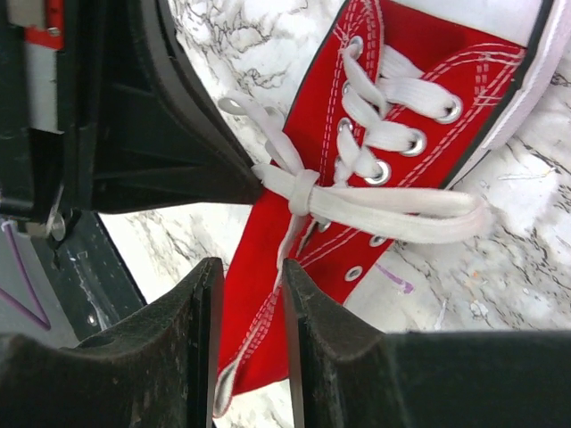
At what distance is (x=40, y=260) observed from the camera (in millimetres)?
418

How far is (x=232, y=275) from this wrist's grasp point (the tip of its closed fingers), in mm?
65

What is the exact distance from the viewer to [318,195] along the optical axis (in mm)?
153

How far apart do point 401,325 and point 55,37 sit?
0.621ft

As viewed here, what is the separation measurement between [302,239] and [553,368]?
0.447ft

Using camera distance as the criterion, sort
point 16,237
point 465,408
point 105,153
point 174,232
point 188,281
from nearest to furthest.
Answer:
1. point 465,408
2. point 188,281
3. point 105,153
4. point 174,232
5. point 16,237

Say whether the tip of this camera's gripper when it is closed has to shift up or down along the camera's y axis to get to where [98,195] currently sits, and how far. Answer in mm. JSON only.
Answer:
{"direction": "up", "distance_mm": 27}

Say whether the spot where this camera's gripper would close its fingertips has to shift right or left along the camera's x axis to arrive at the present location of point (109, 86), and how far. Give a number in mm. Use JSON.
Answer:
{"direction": "left", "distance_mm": 41}

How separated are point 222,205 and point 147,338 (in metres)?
0.193

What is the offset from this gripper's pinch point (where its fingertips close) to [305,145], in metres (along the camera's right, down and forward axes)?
(0.022, -0.052, 0.034)

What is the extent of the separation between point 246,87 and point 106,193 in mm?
118

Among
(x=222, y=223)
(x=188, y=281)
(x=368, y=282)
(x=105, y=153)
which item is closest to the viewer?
(x=188, y=281)

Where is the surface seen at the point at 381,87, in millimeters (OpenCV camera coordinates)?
(36, -48, 150)

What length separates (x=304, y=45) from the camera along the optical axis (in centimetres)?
21.4

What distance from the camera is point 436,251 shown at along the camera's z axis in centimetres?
18.8

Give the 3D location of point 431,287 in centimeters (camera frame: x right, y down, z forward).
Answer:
(7.1, 3.6, 19.2)

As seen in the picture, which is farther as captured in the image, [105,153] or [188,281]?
[105,153]

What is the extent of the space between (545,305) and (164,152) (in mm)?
170

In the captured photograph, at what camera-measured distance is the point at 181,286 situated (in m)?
0.108

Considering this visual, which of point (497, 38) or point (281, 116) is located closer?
point (497, 38)

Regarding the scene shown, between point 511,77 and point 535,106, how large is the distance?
4.1cm

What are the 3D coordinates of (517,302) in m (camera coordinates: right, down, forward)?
(0.101, 0.039, 0.172)

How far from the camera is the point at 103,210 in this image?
156 millimetres

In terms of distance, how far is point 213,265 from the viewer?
13.0 centimetres

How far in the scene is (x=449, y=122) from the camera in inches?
5.32

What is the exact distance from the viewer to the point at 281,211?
0.190m

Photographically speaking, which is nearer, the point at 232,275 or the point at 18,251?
the point at 232,275
